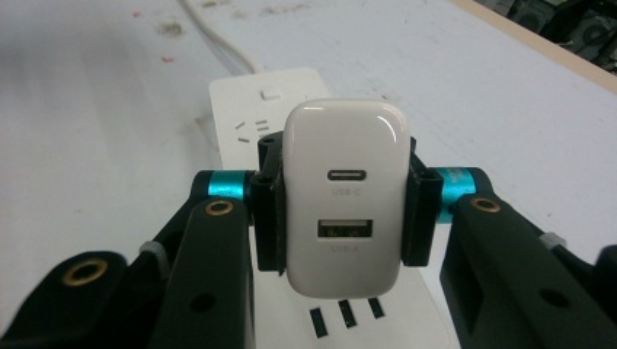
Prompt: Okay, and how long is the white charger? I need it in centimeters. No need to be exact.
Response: 6

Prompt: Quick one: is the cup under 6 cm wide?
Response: not visible

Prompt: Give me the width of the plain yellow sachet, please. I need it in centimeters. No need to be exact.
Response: not found

